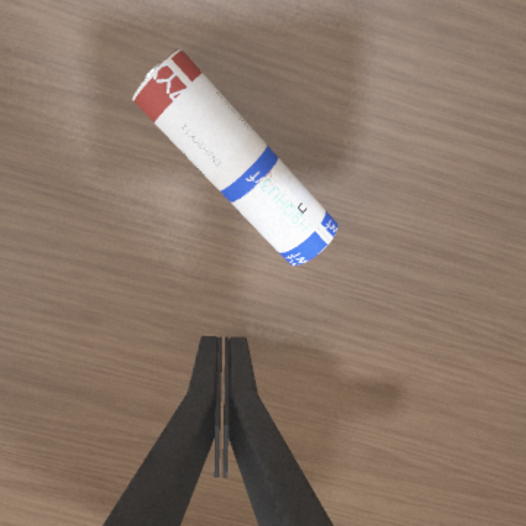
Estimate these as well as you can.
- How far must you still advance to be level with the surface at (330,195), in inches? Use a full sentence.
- Along where the gripper points, the separation between its tips and the surface at (330,195) is 0.4 in.
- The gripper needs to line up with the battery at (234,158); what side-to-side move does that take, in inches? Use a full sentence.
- The side-to-side move that centers the gripper on the battery at (234,158) is 0.1 in right.
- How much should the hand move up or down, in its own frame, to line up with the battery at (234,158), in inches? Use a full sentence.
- According to the wrist camera, the battery at (234,158) sits relative to the claw's center line at 2.6 in up.
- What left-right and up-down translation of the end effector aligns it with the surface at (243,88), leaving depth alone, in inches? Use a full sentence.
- For a straight-on approach to the surface at (243,88), shift the end effector 0.2 in right and 3.3 in up.
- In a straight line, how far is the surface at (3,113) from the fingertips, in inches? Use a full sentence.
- The Euclidean distance from the gripper fingertips to the surface at (3,113) is 4.0 in.
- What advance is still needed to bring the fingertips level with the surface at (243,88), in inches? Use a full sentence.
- In the gripper's forward direction, the gap from the tips to the surface at (243,88) measures 0.4 in.
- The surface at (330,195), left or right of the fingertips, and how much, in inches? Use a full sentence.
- For the fingers to line up with the surface at (330,195), the hand should shift 1.3 in right.
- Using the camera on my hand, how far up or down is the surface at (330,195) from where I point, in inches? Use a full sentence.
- Looking through the wrist camera, the vertical separation between the gripper's forward line and the surface at (330,195) is 2.1 in up.
